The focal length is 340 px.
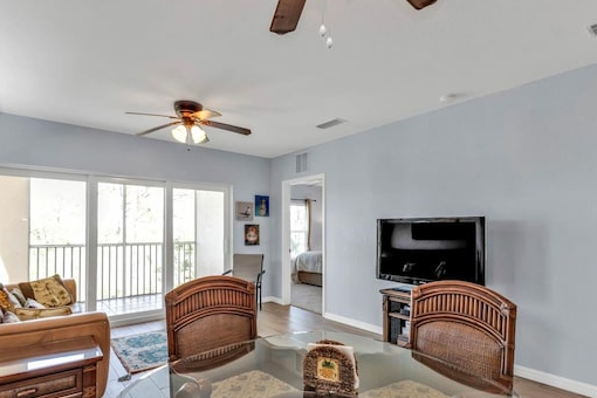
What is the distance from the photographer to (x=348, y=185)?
4720 millimetres

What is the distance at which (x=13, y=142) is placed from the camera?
3.90 m

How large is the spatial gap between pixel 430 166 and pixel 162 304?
414cm

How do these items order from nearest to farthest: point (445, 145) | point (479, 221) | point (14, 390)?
1. point (14, 390)
2. point (479, 221)
3. point (445, 145)

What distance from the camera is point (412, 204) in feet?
12.9

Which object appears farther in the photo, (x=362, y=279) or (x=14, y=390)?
(x=362, y=279)

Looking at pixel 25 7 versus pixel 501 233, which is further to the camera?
pixel 501 233

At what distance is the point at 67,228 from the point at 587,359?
5584 mm

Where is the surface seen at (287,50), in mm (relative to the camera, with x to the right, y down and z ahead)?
(-81, -1072, 2514)

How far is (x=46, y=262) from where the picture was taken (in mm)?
4181

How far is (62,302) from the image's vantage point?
3586 millimetres

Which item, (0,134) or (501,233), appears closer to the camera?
(501,233)

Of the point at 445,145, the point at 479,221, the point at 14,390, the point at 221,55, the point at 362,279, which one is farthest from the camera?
the point at 362,279

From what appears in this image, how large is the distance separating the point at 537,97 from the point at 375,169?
6.01ft

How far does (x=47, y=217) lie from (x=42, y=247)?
1.25 ft

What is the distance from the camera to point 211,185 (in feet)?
18.1

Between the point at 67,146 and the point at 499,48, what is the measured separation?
4692 millimetres

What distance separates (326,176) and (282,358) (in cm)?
329

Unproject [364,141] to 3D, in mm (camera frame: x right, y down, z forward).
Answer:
(883, -764, 4551)

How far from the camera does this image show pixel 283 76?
2940 mm

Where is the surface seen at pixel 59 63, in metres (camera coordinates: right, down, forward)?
(-1.88, -1.05, 2.70)

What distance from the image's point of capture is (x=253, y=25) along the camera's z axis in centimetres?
221

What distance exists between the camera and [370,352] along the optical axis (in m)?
2.17
